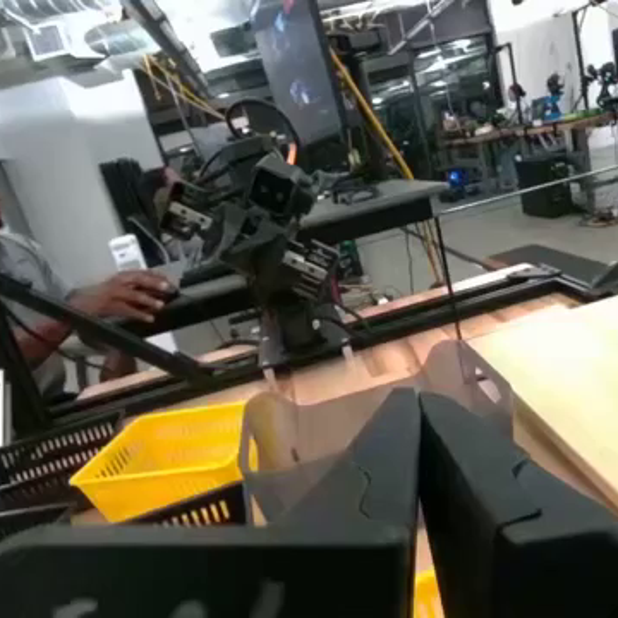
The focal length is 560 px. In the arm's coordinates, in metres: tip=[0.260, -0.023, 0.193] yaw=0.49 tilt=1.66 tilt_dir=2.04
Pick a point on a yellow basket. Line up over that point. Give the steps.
Yellow basket: at (187, 469)
Going straight down, the gripper lands: below the image
Error right in the image ≈ -0.194 m
Error up in the image ≈ 0.287 m
Image right, in the arm's axes = (cos(yaw), sin(yaw)) = (cos(0.49), sin(0.49)) = (0.882, 0.471)
Image up, in the arm's axes = (-sin(yaw), cos(yaw)) = (-0.471, 0.882)
Move = error right · image right + error up · image up = -0.194 · (0.882, 0.471) + 0.287 · (-0.471, 0.882) = (-0.306, 0.162) m
Goal = tip + move = (0.260, -0.023) + (-0.306, 0.162) = (-0.046, 0.139) m
Distance to move = √((-0.306)² + 0.162²) = 0.346 m
Lined up already (within 0.02 m)? 0.346 ≥ 0.02, so no
